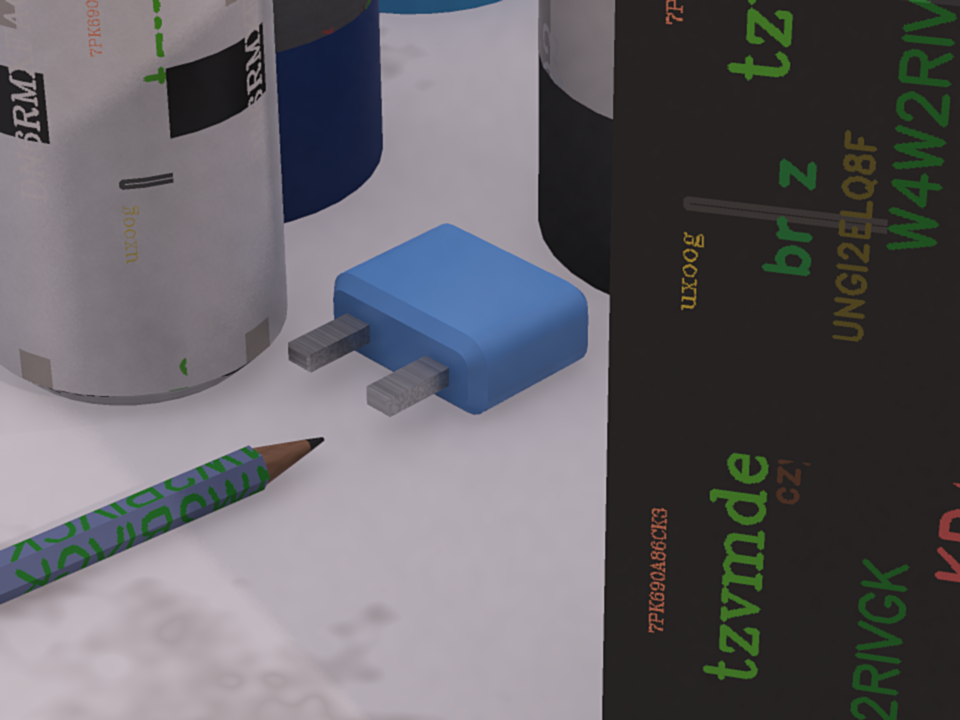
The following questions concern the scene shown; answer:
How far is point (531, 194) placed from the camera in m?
0.627

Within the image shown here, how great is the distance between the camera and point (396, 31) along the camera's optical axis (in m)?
0.696

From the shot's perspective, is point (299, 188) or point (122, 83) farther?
point (299, 188)

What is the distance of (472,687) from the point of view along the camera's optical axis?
48.3cm

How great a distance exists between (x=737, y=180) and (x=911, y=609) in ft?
0.216

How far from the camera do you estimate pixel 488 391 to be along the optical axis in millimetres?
547

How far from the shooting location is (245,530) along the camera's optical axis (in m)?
0.522

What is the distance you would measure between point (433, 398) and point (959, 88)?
22.9 centimetres

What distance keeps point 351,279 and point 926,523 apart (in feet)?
0.684

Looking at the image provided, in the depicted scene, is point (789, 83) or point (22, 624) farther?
point (22, 624)

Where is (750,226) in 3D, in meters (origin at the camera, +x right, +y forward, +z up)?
(0.033, 0.359, 0.016)

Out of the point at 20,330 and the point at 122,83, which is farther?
the point at 20,330

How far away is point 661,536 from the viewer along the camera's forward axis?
0.387 m

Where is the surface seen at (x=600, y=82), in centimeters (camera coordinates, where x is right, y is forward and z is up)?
(2.3, 56.8, 5.4)

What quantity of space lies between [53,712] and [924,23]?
0.685ft

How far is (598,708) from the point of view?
479 millimetres

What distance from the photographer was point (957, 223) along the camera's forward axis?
0.352 m

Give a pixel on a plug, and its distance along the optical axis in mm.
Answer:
[450, 323], 548 mm
